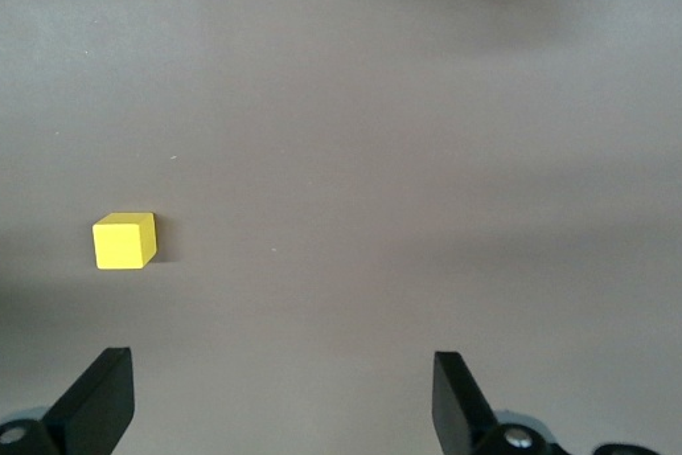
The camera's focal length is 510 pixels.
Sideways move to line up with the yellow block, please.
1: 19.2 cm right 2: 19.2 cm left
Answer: 2
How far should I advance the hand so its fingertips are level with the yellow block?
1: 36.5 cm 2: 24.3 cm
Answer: 1
